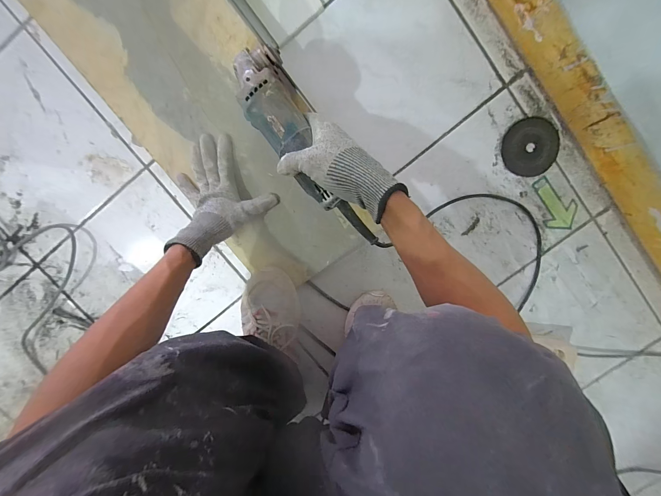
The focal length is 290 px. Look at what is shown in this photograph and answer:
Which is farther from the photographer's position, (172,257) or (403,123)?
(403,123)

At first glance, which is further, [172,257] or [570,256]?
[570,256]

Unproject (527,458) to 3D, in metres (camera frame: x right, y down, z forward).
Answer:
(0.073, 0.078, 0.106)

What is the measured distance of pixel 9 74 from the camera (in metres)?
0.510

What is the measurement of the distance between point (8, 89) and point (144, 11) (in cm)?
30.4

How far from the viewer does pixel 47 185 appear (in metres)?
0.543

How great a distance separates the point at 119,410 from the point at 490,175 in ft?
1.983

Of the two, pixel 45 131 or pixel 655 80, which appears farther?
pixel 45 131

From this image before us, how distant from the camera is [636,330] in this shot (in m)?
0.582

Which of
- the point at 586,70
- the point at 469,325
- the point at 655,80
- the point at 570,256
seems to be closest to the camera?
the point at 469,325

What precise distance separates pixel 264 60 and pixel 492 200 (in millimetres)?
455

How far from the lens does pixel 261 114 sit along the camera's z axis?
384 mm

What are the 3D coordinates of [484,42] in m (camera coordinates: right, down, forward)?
(0.270, -0.359, 0.501)

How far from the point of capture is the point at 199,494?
6.33 inches

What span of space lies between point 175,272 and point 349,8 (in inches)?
20.29

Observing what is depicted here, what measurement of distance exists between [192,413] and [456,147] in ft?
1.808

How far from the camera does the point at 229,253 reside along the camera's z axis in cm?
56.5

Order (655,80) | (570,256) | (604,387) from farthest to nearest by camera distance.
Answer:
(604,387) > (570,256) > (655,80)

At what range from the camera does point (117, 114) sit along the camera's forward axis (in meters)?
0.514

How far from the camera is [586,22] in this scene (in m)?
0.386

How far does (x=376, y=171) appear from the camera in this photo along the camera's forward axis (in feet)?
1.081

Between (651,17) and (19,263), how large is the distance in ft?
3.454

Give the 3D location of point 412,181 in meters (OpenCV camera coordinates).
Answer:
(0.154, -0.124, 0.538)
